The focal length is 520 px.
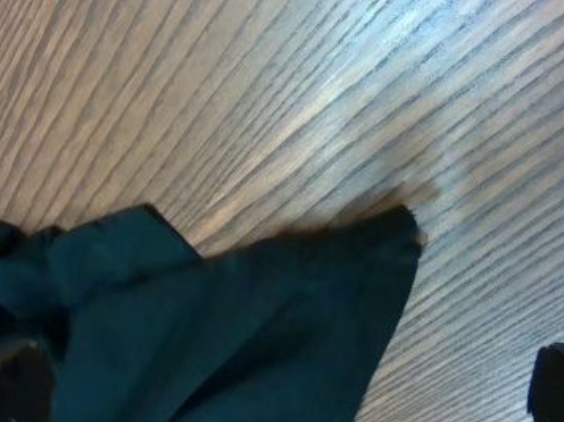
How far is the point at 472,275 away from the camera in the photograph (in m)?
0.198

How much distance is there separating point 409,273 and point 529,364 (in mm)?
57

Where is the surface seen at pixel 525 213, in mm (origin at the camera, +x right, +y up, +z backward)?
(87, -1, -183)

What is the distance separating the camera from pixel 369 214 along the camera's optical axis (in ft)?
0.678

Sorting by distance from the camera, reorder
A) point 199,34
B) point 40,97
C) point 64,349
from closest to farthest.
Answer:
point 199,34, point 40,97, point 64,349

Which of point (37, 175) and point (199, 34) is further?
point (37, 175)

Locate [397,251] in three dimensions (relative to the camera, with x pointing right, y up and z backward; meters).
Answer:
(0.046, -0.016, -0.203)

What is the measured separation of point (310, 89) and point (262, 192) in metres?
0.050

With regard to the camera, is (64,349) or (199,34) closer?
(199,34)

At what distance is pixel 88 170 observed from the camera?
259 millimetres

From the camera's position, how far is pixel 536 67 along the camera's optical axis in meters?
0.167

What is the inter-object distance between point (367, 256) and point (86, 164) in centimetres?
14.8

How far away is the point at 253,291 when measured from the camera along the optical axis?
22.8 cm

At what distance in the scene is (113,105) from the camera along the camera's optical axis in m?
0.240

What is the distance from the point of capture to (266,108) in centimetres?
21.0

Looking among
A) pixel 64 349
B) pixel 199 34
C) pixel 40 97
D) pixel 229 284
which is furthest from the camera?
pixel 64 349

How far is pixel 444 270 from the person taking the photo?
0.202 meters

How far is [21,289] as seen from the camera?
286mm

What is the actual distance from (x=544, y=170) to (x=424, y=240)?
0.164ft

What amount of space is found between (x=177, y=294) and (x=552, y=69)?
18.4 centimetres

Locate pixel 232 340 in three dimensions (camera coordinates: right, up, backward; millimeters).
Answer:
(-22, -57, -231)

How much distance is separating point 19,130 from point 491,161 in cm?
23.0
